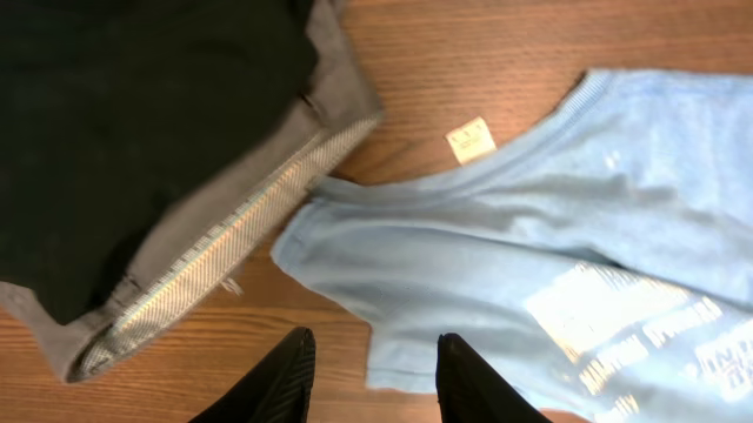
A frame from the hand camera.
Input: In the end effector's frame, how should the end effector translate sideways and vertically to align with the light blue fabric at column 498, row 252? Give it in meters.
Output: Right 0.084 m, then down 0.070 m.
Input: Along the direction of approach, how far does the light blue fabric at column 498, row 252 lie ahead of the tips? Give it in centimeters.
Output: 15.7 cm.
